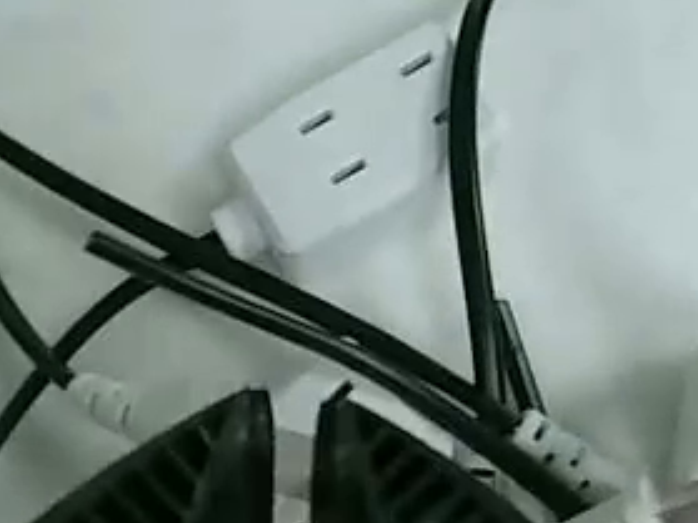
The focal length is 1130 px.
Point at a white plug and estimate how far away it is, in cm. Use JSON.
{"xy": [356, 146], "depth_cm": 20.9}
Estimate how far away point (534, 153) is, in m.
0.23
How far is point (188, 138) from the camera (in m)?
0.23
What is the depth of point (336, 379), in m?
0.21
